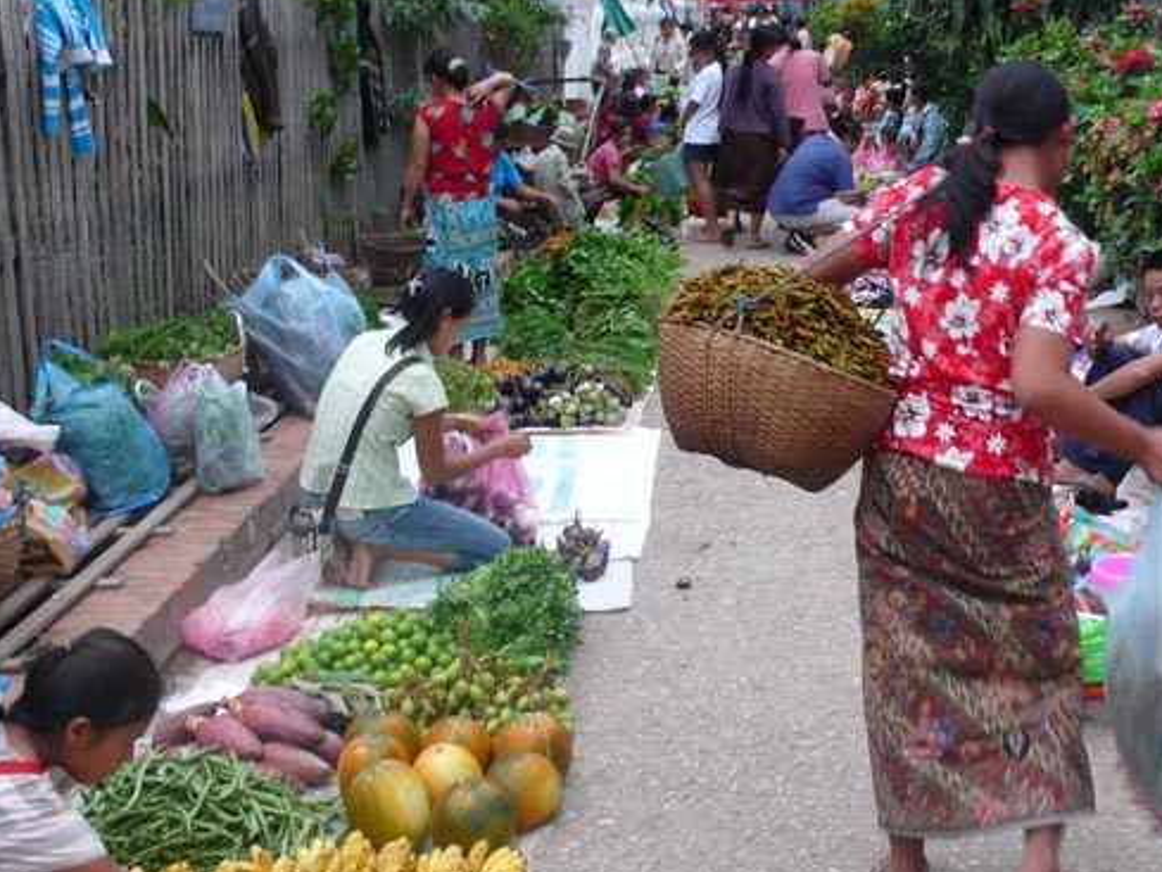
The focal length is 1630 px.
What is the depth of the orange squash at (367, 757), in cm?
440.2
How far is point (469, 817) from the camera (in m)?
4.191
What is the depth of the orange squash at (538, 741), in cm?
464.5
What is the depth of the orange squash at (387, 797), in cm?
421.1
